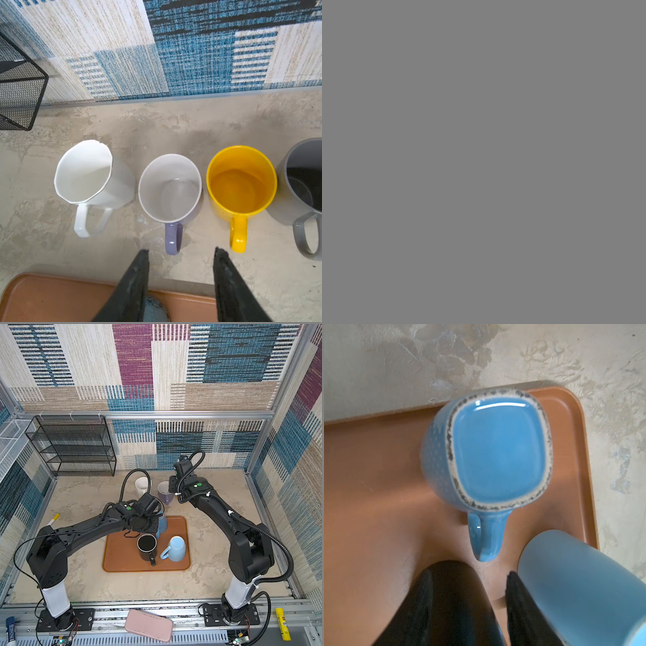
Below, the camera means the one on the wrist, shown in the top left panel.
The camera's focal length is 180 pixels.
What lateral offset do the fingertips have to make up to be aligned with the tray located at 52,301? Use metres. 0.20 m left
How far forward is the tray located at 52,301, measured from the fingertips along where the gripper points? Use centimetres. about 10 cm
